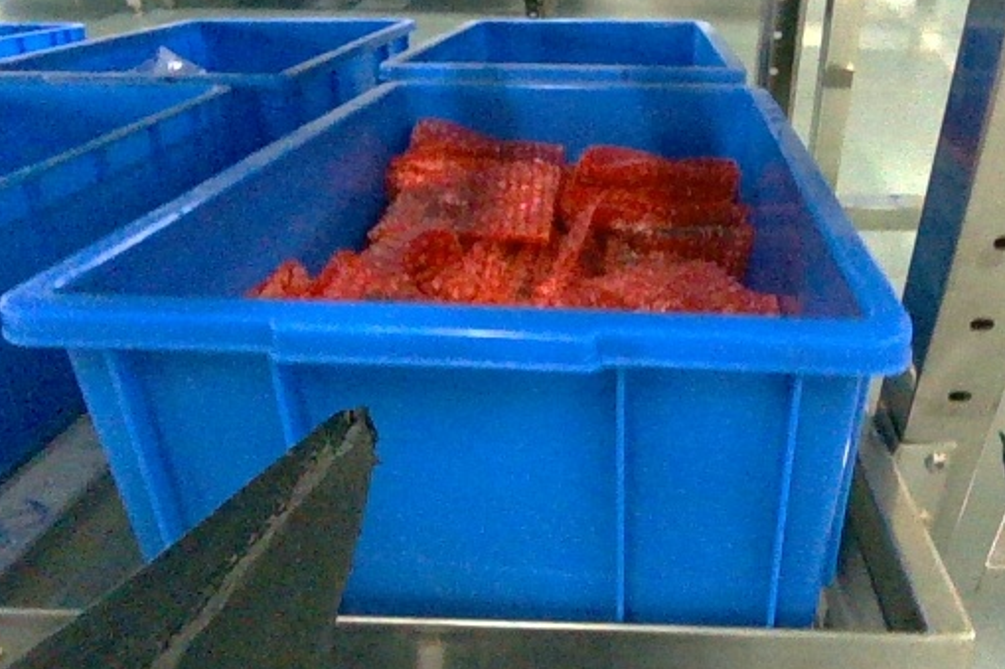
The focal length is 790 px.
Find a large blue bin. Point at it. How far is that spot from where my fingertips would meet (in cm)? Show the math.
Where the fingertips would meet: pixel (683, 432), depth: about 10.1 cm
Large blue bin: pixel (589, 462), depth: about 31.6 cm
Forward = object depth - fingertip depth = 31.6 - 10.1 = 21.5 cm
Right of the fingertips: about -1.9 cm
Down from the fingertips: about 6.1 cm
Distance = sqrt(forward^2 + right^2 + down^2) = sqrt(21.5^2 + (-1.9)^2 + 6.1^2) = 22.4 cm
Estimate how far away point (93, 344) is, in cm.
29.4
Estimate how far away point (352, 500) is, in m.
0.092
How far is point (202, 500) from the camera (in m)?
0.340
